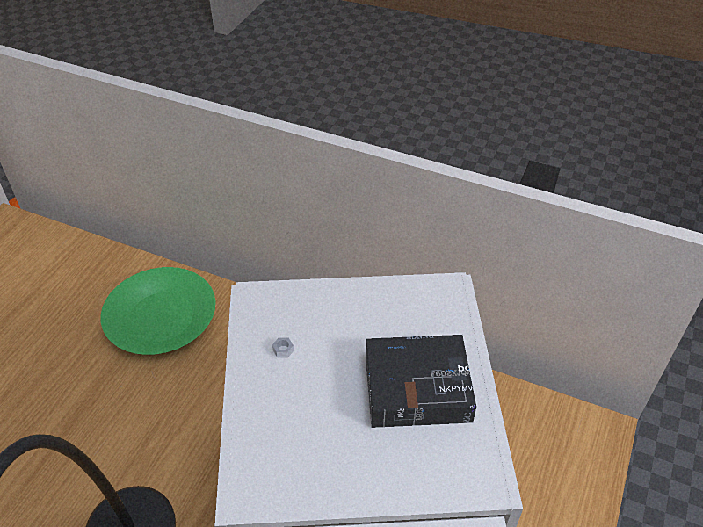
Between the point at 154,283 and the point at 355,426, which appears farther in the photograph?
the point at 154,283

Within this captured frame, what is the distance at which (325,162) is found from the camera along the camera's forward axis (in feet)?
3.42

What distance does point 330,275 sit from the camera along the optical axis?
1.21 metres

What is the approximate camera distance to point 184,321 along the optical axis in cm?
119.4

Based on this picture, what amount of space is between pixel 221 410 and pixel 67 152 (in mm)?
536

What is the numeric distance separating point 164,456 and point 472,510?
597 mm

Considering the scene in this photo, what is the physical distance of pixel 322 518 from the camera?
556mm

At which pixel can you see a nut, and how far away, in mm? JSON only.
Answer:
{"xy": [280, 343], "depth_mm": 661}

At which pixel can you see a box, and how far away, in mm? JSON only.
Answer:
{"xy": [419, 381], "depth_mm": 608}

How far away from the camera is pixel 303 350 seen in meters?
0.66

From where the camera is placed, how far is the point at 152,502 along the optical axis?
0.97m

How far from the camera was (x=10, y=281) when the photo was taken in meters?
1.26

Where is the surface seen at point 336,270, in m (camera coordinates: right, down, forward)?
(-0.025, 0.011, 1.197)

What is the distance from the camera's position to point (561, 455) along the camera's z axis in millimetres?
1038

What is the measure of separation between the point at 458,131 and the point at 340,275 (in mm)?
2020

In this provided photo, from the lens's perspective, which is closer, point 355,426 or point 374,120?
point 355,426

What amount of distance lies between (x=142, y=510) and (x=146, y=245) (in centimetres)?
55.2

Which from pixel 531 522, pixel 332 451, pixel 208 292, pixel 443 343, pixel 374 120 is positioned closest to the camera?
pixel 332 451

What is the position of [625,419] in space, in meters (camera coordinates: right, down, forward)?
(0.394, 0.225, 1.077)
